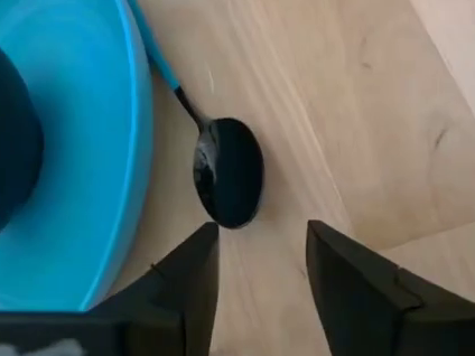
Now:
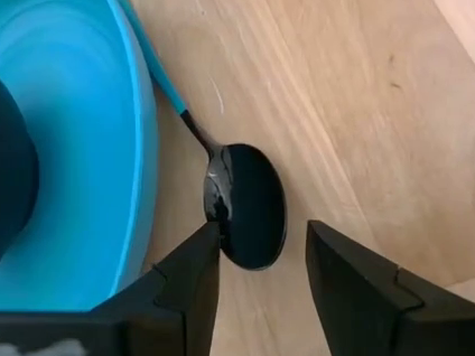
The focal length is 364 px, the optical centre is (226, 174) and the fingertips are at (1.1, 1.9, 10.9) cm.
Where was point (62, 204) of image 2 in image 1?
[63, 175]
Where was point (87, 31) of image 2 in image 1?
[90, 13]
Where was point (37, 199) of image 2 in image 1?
[41, 170]
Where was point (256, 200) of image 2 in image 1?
[238, 166]
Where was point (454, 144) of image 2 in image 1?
[413, 118]
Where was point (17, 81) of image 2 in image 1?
[24, 58]
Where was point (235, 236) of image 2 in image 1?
[219, 200]
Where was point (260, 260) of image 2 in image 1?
[240, 217]
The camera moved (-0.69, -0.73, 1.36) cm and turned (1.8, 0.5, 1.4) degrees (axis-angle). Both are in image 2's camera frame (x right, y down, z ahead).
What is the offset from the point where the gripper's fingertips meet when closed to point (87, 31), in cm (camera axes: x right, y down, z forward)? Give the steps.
Match in image 1: (90, 13)
Lens distortion: small
Without the rotation = (90, 13) rotated by (-1.8, -0.5, -1.4) degrees = (84, 29)
Parallax in x = 84 - 87 = -3 px, too small to triangulate
Depth ≈ 18.9 cm
Right of the camera = (x - centre x) × depth / focal length = (87 - 226) × 18.9 / 364 = -7.2 cm
Down from the camera = (y - centre y) × depth / focal length = (31 - 174) × 18.9 / 364 = -7.4 cm
From the fingertips = (right, down, depth) - fingertips = (-7.2, -7.4, 18.9) - (1.1, 1.9, 10.9) = (-8.3, -9.3, 8.0) cm
Would the fingertips close on that exact spot? no
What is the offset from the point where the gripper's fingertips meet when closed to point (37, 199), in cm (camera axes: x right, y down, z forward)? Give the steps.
Match in image 1: (41, 170)
Lens distortion: small, but the point shifts too little to triangulate reliably
Depth ≈ 19.9 cm
Right of the camera = (x - centre x) × depth / focal length = (37 - 226) × 19.9 / 364 = -10.3 cm
Down from the camera = (y - centre y) × depth / focal length = (199 - 174) × 19.9 / 364 = 1.4 cm
From the fingertips = (right, down, depth) - fingertips = (-10.3, 1.4, 19.9) - (1.1, 1.9, 10.9) = (-11.4, -0.5, 9.0) cm
Would the fingertips close on that exact spot? no
